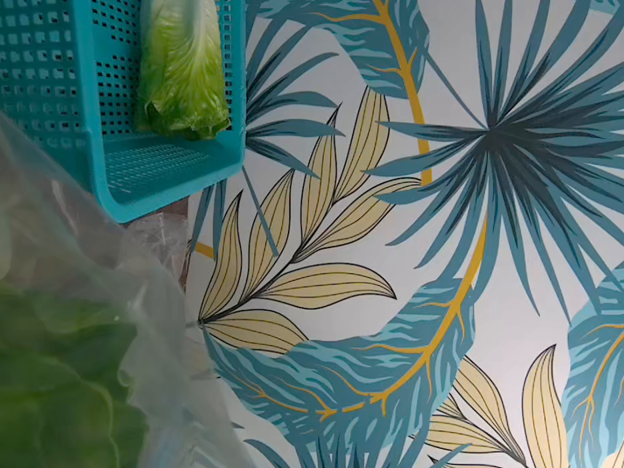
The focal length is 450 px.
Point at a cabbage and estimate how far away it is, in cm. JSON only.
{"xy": [180, 76], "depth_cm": 48.7}
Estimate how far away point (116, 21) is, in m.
0.474
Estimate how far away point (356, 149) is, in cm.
69.8
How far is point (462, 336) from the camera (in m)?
0.694
